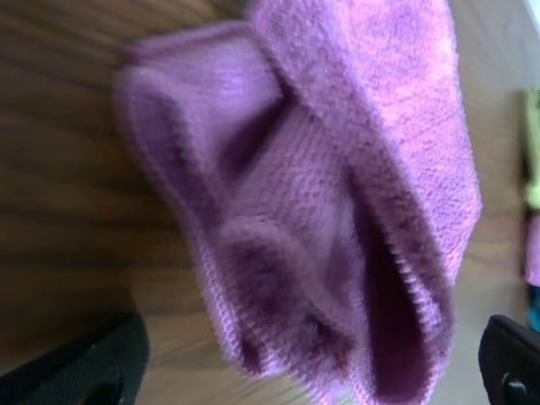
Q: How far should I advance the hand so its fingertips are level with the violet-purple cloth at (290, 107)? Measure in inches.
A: Roughly 0.8 inches.
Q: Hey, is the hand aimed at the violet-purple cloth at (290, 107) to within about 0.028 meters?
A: No.
